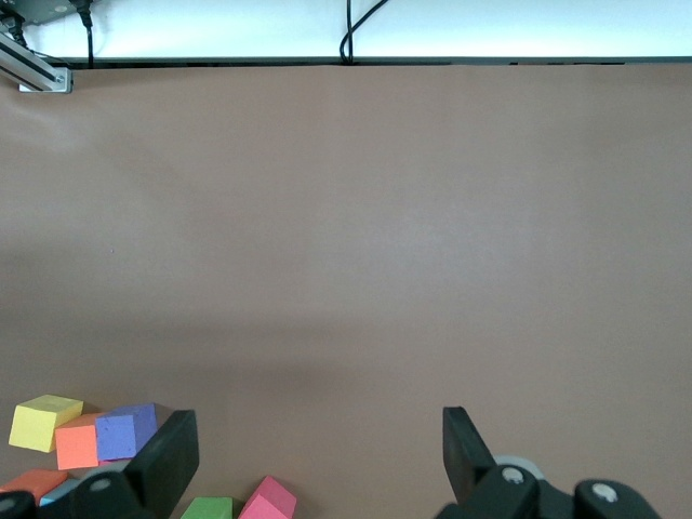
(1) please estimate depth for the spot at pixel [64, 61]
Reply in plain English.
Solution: The spot at pixel [64, 61] is at a depth of 692 mm.
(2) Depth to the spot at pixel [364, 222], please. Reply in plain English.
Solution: Measured from the camera, the spot at pixel [364, 222] is 658 mm away.
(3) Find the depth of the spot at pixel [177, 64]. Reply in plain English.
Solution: The picture puts the spot at pixel [177, 64] at a depth of 693 mm.
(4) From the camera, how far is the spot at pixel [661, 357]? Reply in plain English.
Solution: Seen from the camera, the spot at pixel [661, 357] lies at a depth of 628 mm.
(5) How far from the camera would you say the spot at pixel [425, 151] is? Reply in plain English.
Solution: The spot at pixel [425, 151] lies at roughly 657 mm from the camera.
